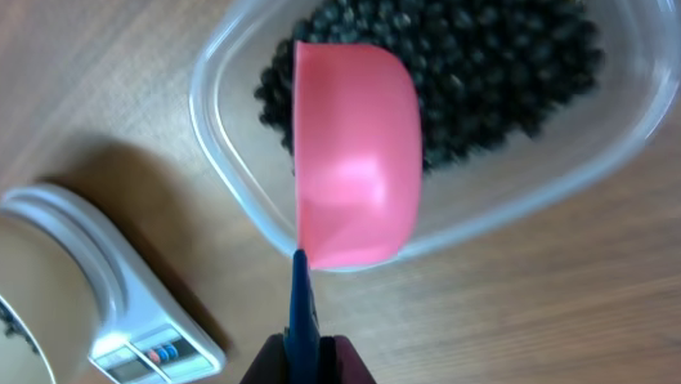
Query: the depth at pixel <189, 263>?
Result: 32.1 centimeters
Query: does the camera sit more than 10 centimeters from pixel <558, 313>
Result: Yes
Query: Work out how far pixel <166, 49> is from the camera's viewpoint.
Result: 24.7 centimeters
Query: Camera distance of pixel <546, 65>?
Result: 15.4 centimeters
Query: For my depth test, please say which of pixel <74, 77> and pixel <646, 311> is the farther object.
Result: Pixel <74, 77>
Query: Can you measure pixel <558, 313> to pixel <546, 65>?
Result: 15.7 centimeters
Query: distance from camera to pixel <484, 335>?
Result: 26.9 centimeters
